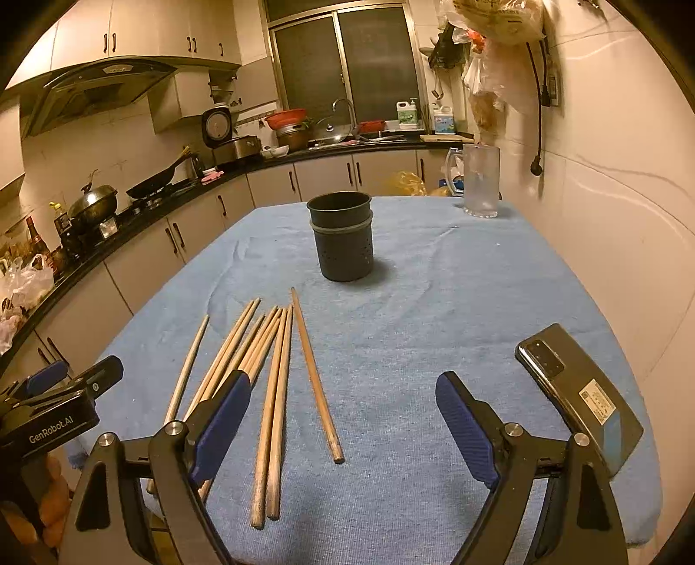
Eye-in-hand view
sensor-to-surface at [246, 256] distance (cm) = 46.1
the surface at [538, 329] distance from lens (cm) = 22.8
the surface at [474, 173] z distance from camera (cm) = 44.1
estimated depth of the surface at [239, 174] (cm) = 148.2
